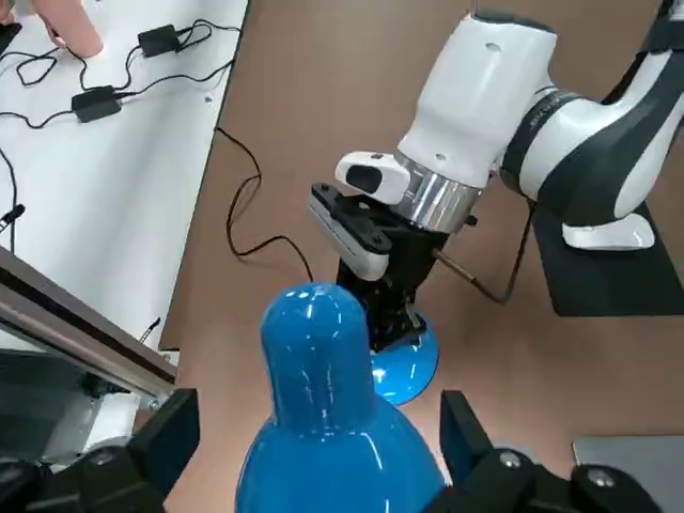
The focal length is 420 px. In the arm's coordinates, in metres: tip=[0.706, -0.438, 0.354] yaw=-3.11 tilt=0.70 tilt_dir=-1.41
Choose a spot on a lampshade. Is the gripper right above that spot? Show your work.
Lampshade: pixel (336, 449)
Spot straight below the gripper: (328, 405)
Offset right in the picture ≈ 0.003 m
Offset up in the picture ≈ -0.015 m
Picture right, in the arm's axes = (cos(yaw), sin(yaw)) = (cos(-3.11), sin(-3.11)) = (-1.000, -0.032)
Picture up, in the arm's axes = (-sin(yaw), cos(yaw)) = (0.032, -1.000)
Move = offset right × picture right + offset up × picture up = 0.003 × (-1.000, -0.032) + (-0.015) × (0.032, -1.000) = (-0.003, 0.015) m
New position = tip + move = (0.706, -0.438) + (-0.003, 0.015) = (0.703, -0.423) m
Length of the move = √((-0.003)² + 0.015²) = 0.015 m
Lined up (within 0.02 m)? 0.015 < 0.02, so yes
